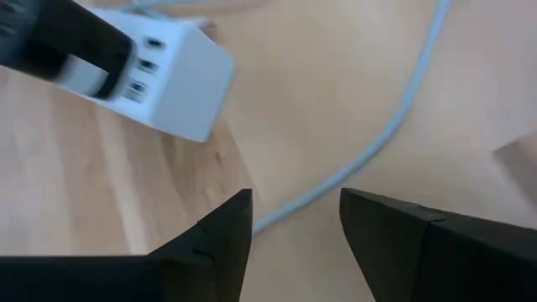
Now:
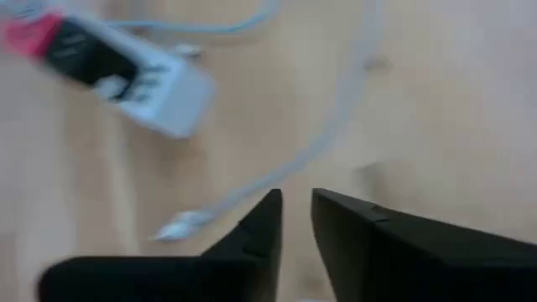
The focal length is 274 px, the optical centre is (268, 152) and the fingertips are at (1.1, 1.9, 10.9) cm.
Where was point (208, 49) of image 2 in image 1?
[221, 19]
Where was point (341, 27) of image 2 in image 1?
out of view
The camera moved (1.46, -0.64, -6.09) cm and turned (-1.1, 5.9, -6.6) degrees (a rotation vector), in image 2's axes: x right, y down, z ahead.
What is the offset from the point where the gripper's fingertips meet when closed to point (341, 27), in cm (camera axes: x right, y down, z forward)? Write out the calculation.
Match in image 1: out of view, so can't triangulate
Depth ≈ 18.4 cm
Right of the camera = (x - centre x) · depth / focal length = (341 - 268) · 18.4 / 274 = 4.9 cm
Down from the camera = (y - centre y) · depth / focal length = (27 - 152) · 18.4 / 274 = -8.4 cm
From the fingertips = (right, down, depth) - fingertips = (4.9, -8.4, 18.4) - (1.1, 1.9, 10.9) = (3.8, -10.3, 7.5) cm
Would closing now pinch that exact spot? no
